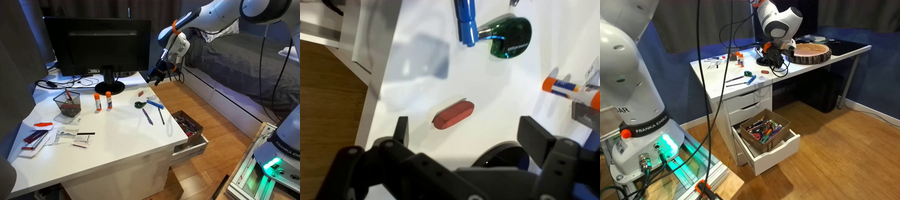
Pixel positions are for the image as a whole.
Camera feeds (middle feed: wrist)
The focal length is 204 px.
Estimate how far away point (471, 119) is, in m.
0.302
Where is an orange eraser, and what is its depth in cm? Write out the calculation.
Pixel: (453, 115)
Opposite edges: (433, 125), (473, 103)
Apparent size = √((473 − 433)² + (125 − 103)²) = 46 px
Actual size ≈ 6.2 cm
Distance = focal length × actual size ÷ apparent size = 204 × 6.2 ÷ 46 = 27.5 cm
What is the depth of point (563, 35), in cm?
34.8
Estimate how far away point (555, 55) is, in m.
0.358
